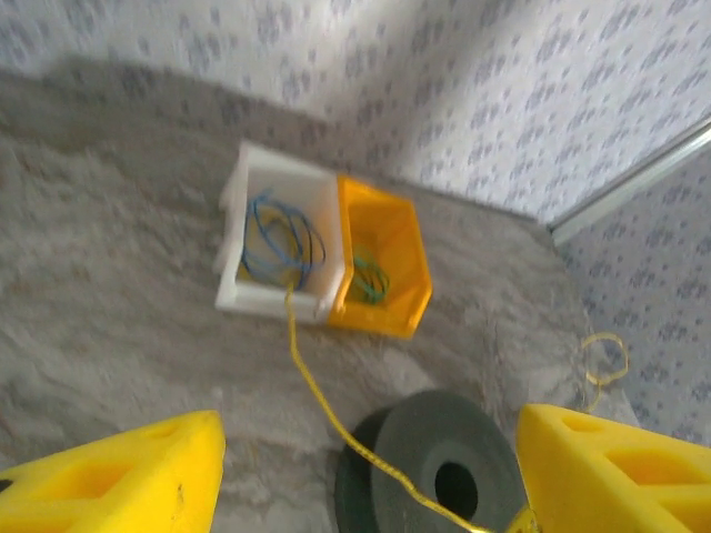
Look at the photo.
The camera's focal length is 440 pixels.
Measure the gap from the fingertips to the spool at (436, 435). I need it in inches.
14.8 inches
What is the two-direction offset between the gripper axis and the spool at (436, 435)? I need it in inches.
2.8 inches to the right; 10.6 inches down
